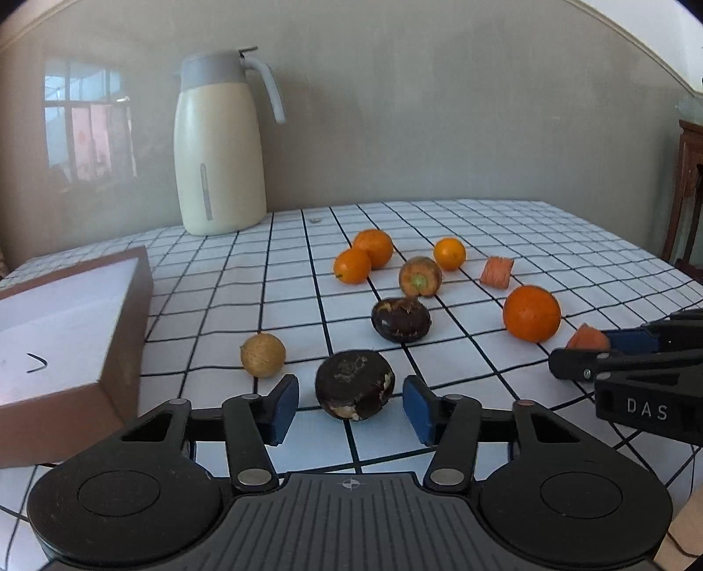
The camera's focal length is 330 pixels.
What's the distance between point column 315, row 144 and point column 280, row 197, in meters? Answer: 0.112 m
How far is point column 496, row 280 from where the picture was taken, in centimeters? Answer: 27.1 cm
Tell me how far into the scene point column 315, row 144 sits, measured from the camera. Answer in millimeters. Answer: 511 mm
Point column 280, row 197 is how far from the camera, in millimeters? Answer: 543 mm
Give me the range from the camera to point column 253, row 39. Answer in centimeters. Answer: 39.9 cm
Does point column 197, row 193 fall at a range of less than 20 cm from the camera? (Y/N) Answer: N
